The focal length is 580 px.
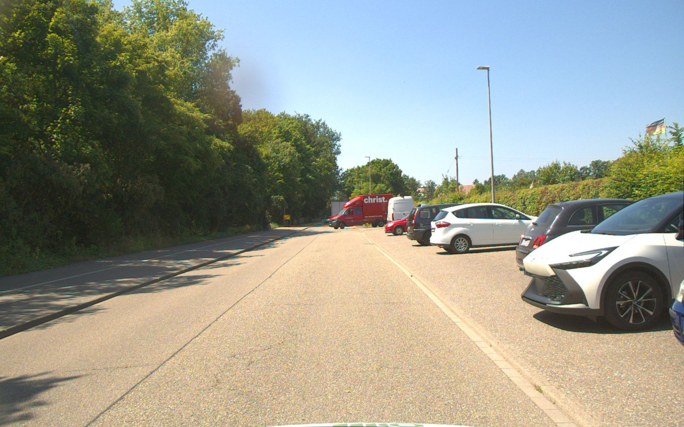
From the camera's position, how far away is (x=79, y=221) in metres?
25.3

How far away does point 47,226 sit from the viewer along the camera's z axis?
2093 centimetres

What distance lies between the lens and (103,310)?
1037cm

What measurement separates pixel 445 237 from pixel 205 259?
356 inches

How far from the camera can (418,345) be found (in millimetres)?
6620

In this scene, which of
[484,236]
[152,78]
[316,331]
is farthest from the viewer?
[152,78]

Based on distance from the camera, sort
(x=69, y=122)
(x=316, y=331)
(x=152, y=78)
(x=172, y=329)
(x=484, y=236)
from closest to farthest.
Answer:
(x=316, y=331), (x=172, y=329), (x=484, y=236), (x=69, y=122), (x=152, y=78)

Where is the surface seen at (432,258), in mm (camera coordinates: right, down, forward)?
(2602, 1420, 17607)

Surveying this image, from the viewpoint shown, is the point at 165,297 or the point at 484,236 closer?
the point at 165,297

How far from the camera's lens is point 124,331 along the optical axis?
815cm

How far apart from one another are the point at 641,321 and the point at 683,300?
1.67 meters

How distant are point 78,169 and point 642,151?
64.6 ft

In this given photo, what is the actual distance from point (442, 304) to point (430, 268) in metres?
5.41

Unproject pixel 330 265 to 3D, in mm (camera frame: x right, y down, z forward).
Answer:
(-480, 1538, 16546)

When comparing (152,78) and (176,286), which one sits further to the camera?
(152,78)

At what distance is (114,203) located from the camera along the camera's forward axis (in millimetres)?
27719

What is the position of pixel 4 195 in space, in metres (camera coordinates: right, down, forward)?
(-10.30, -0.41, 17.27)

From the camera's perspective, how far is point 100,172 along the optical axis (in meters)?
23.3

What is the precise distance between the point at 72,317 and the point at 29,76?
57.3 feet

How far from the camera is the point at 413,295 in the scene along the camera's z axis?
34.7 feet

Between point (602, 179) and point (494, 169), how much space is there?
1021cm

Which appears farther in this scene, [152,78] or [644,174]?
[152,78]

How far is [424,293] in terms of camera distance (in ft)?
35.6
